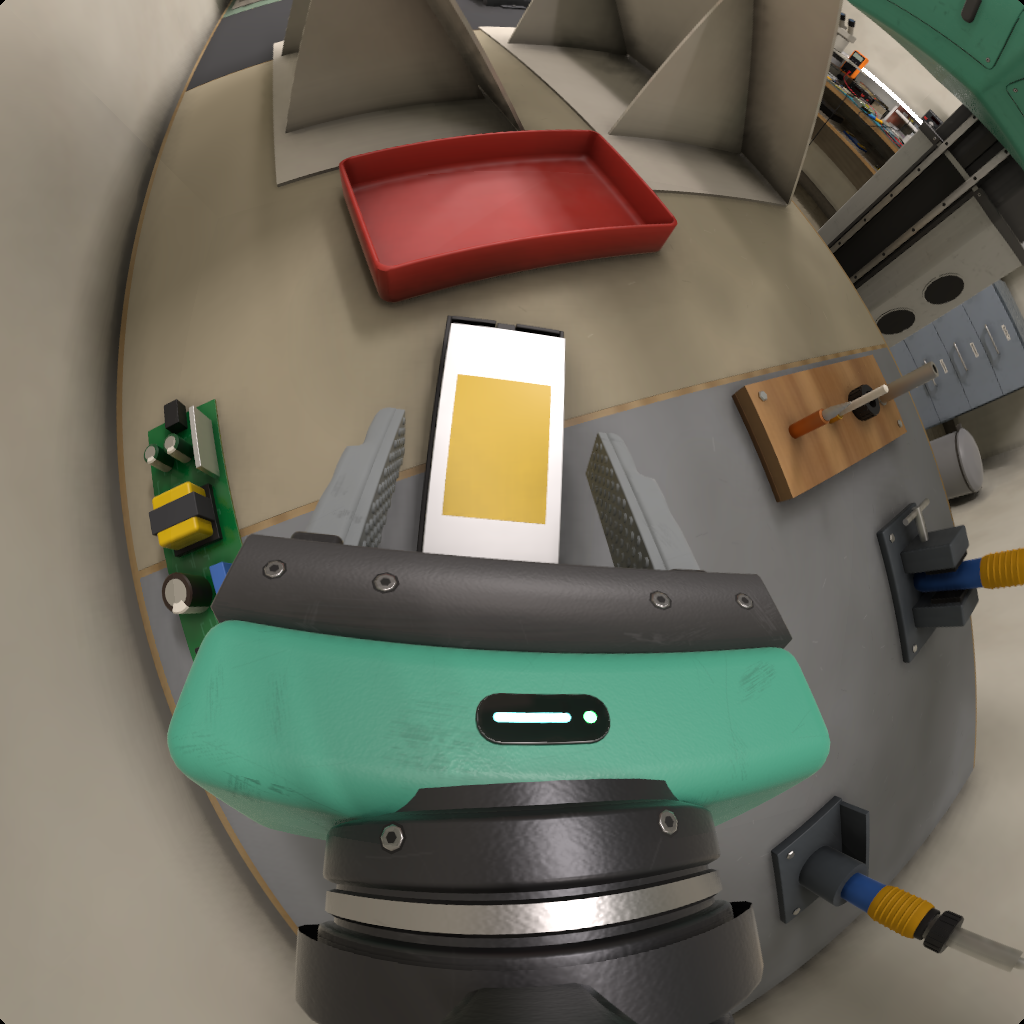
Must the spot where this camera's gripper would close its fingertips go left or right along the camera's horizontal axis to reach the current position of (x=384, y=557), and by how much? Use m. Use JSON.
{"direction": "left", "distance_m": 0.018}

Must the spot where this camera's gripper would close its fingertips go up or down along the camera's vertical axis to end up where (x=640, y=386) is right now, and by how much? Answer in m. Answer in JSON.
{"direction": "up", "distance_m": 0.042}

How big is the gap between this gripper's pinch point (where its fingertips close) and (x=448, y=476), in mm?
24

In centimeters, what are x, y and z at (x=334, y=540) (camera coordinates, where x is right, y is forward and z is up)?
(-3.9, 9.0, -0.6)

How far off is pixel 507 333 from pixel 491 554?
3.83 inches

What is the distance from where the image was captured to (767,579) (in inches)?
8.45

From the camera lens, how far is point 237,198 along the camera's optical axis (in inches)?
8.24

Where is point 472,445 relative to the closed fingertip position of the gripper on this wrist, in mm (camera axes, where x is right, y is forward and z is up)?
(-11, 7, 0)

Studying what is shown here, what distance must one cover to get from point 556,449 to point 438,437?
0.048 metres

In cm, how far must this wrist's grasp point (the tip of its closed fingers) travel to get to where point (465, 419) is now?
2.0

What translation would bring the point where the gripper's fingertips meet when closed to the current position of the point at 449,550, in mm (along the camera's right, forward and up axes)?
(-19, -2, -41)

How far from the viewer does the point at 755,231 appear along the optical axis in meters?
0.279

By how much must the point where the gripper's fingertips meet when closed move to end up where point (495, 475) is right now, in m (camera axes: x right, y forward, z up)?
(-0.002, 0.006, -0.012)

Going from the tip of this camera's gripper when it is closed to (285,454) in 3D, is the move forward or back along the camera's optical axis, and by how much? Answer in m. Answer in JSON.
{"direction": "forward", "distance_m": 0.023}

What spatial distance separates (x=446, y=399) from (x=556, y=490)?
0.190ft

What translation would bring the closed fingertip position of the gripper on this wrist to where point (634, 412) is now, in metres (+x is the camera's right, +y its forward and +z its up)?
(0.069, 0.056, 0.026)

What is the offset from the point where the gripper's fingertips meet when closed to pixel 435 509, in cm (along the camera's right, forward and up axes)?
(-2.4, 0.0, -2.6)

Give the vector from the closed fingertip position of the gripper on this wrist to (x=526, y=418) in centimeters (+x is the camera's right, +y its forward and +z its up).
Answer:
(1.1, 1.3, 1.2)

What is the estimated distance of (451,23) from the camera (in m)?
0.161

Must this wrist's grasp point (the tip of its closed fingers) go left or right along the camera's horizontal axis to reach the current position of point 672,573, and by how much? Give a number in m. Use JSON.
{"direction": "right", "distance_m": 0.038}
